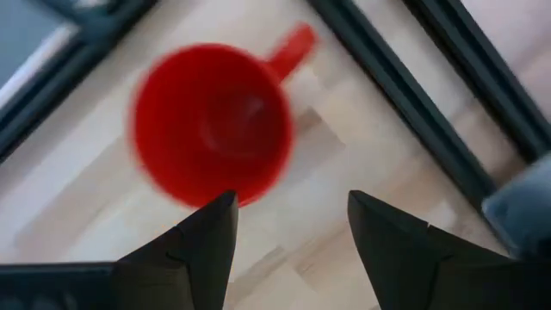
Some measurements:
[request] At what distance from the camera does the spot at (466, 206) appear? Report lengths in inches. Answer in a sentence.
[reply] From the viewpoint of this photo, the spot at (466, 206) is 9.1 in away.
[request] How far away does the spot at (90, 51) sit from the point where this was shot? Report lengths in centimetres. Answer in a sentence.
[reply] Measured from the camera, the spot at (90, 51) is 21.5 cm away.
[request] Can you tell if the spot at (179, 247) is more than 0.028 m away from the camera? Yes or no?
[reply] Yes.
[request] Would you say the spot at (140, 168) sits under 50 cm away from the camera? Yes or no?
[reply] Yes.
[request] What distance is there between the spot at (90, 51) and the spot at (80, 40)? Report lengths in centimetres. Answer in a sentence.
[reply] The real-world distance between the spot at (90, 51) and the spot at (80, 40) is approximately 1.0 cm.
